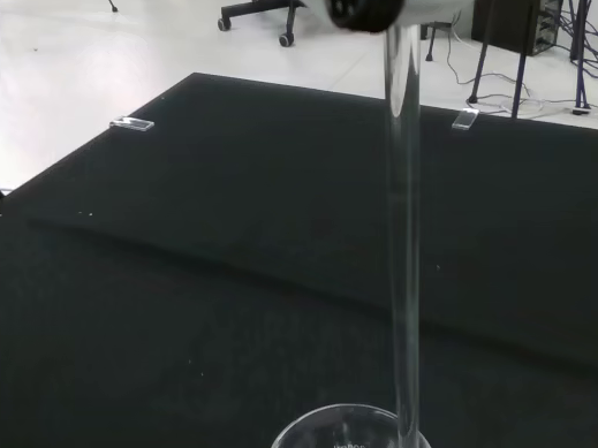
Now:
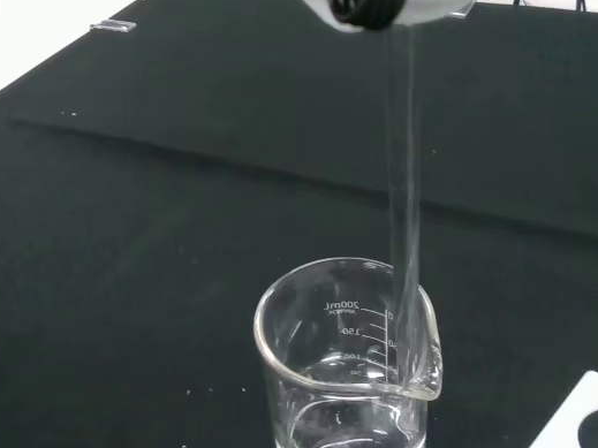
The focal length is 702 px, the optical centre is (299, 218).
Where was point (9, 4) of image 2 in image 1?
[26, 74]
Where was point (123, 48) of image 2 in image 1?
[141, 148]
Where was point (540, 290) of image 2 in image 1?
[541, 422]
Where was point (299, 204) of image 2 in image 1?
[306, 318]
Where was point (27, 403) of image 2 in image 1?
out of view
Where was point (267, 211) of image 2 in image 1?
[275, 324]
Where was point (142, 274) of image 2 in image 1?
[151, 388]
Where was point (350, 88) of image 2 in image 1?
[358, 197]
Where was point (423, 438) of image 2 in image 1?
out of view
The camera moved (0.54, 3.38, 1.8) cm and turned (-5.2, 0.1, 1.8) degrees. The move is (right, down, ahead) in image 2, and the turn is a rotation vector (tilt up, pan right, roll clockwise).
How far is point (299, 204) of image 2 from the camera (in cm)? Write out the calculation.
Match in image 1: (306, 318)
Lens distortion: small
With the camera's turn undone = (306, 318) rotated by (5.2, -0.1, -1.8) degrees = (307, 253)
Disparity in y = 253 - 204 = 49 px
Pixels from centre = 253 - 218 = 35 px
Depth = (focal length × move down - pixels from centre × move ahead) / disparity = (702 × 3.38 - 35 × 1.8) / 49 = (2372.76 - 63) / 49 = 2309.76 / 49 = 47.1 cm
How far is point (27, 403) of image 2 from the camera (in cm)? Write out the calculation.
Match in image 1: out of view, so can't triangulate
Depth by eye ≈ 36.1 cm
